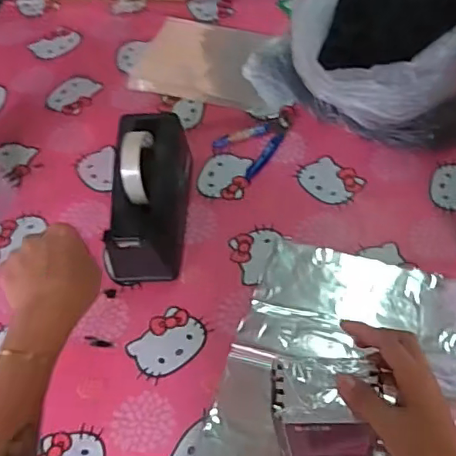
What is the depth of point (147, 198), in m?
0.62
